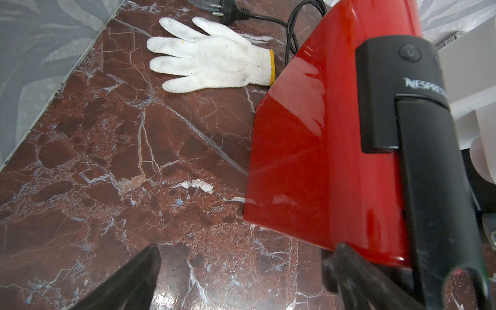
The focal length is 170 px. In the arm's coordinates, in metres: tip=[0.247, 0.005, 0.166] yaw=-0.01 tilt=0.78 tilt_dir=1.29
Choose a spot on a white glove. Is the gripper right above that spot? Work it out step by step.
White glove: pixel (214, 56)
Going straight down, the gripper lands at: (217, 225)
Gap right in the image ≈ -0.019 m
Gap up in the image ≈ 0.254 m
Image right, in the arm's axes = (cos(yaw), sin(yaw)) = (cos(-0.01), sin(-0.01)) = (1.000, -0.010)
Image up, in the arm's axes = (-sin(yaw), cos(yaw)) = (0.010, 1.000)
Move = gap right × image right + gap up × image up = -0.019 × (1.000, -0.010) + 0.254 × (0.010, 1.000) = (-0.016, 0.254) m
New position = tip + move = (0.247, 0.005) + (-0.016, 0.254) = (0.231, 0.259) m
Length of the move = √((-0.016)² + 0.254²) = 0.255 m
Lined up (within 0.02 m)? 0.255 ≥ 0.02, so no
